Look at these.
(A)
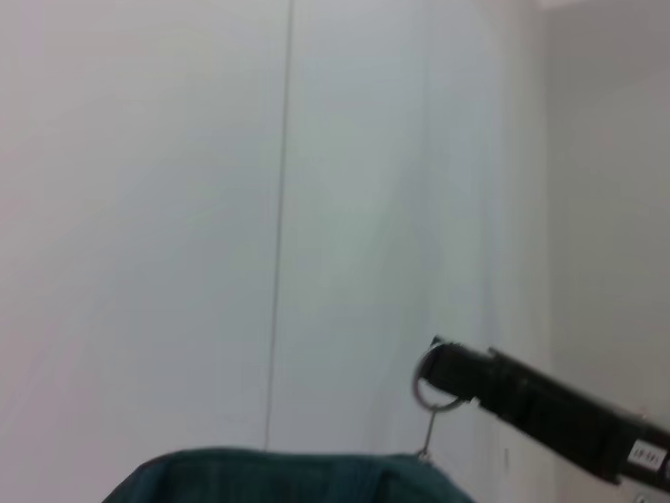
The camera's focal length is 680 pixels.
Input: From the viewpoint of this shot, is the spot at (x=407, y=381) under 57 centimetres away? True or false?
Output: False
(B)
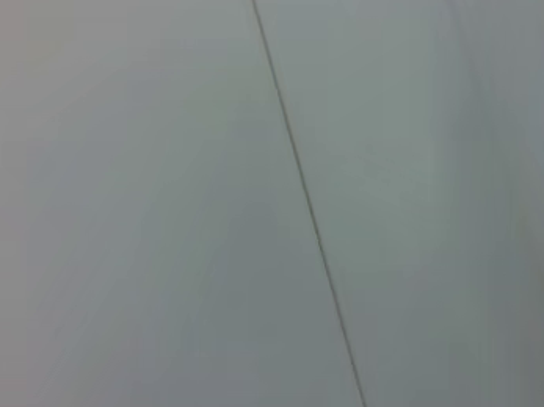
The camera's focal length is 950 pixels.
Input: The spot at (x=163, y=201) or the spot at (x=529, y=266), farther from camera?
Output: The farther one is the spot at (x=529, y=266).
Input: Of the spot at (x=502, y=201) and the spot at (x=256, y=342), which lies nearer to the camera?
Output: Closer: the spot at (x=256, y=342)
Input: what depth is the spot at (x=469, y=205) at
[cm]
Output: The spot at (x=469, y=205) sits about 89.8 centimetres away.
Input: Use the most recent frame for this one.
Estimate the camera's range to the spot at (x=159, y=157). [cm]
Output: Its depth is about 62.4 centimetres.
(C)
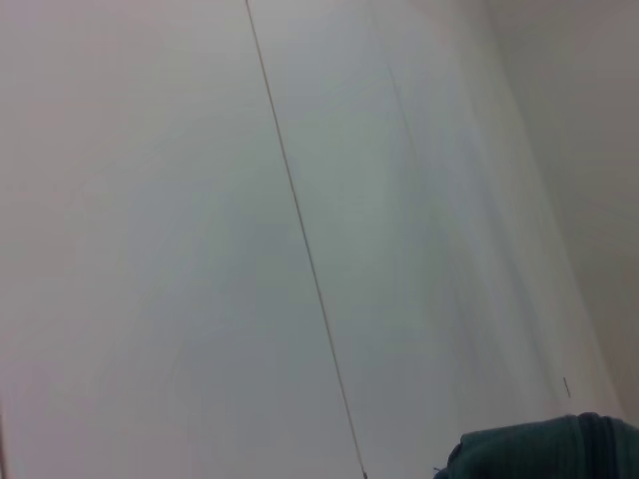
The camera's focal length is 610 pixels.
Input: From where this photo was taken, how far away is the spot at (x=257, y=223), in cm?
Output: Its depth is about 63.6 centimetres.
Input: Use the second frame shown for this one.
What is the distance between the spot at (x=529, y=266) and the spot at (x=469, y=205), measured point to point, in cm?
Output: Approximately 10.2 centimetres.
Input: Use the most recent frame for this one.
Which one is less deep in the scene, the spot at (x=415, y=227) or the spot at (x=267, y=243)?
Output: The spot at (x=267, y=243) is nearer.
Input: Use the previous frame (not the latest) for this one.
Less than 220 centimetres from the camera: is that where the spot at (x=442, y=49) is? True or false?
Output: True
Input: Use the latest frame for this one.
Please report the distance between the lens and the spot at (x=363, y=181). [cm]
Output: Maybe 83.1 centimetres.
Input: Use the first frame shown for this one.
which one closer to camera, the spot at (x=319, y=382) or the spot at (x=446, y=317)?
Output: The spot at (x=319, y=382) sits closer.
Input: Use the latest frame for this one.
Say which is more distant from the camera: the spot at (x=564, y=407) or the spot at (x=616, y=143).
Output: My answer is the spot at (x=616, y=143).
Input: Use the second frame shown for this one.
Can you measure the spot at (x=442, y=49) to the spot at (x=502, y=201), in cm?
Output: Roughly 16.8 centimetres.
